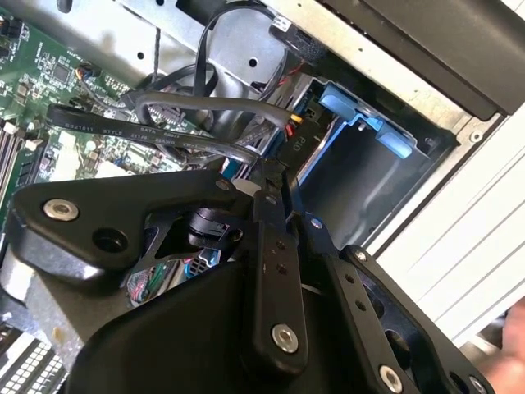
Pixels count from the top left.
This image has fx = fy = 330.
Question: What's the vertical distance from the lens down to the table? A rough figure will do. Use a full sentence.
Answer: The camera is 30 cm above the table.

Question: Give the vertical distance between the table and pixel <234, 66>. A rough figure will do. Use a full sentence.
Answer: Pixel <234, 66> is 9 cm above the table.

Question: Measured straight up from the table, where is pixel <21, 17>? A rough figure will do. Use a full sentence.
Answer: Relative to the table, the height of pixel <21, 17> is 0 cm.

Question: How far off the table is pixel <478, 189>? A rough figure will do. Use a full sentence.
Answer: Measured up from the table, pixel <478, 189> is at 0 cm.

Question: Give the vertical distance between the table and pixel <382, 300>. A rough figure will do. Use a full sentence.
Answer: Relative to the table, the height of pixel <382, 300> is 22 cm.

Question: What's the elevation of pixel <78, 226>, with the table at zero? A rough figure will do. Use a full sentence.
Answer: Pixel <78, 226> is 24 cm above the table.

